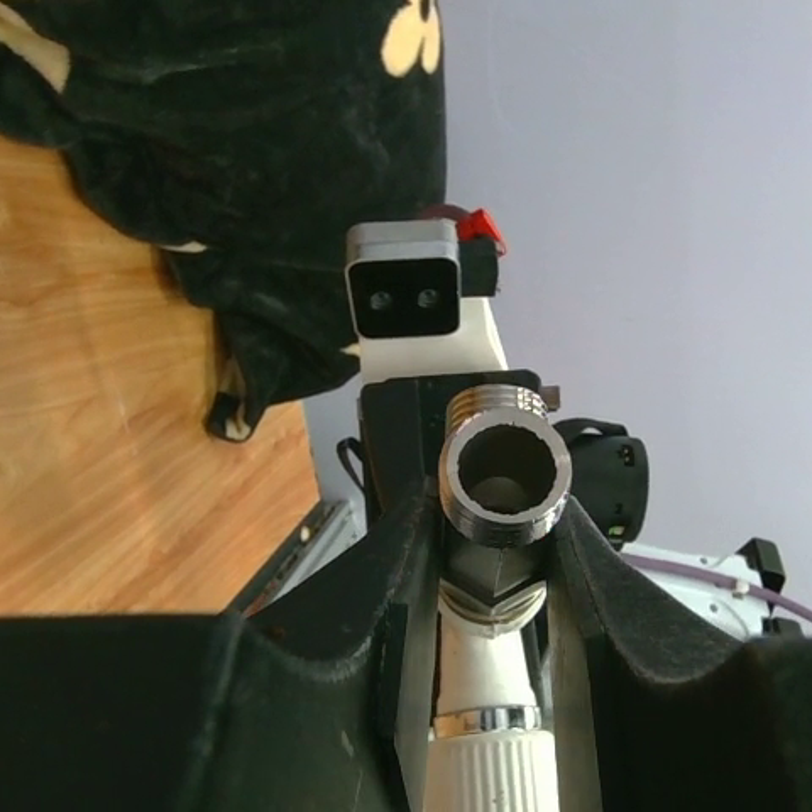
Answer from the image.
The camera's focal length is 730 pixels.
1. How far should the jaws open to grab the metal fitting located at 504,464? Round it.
0.02 m
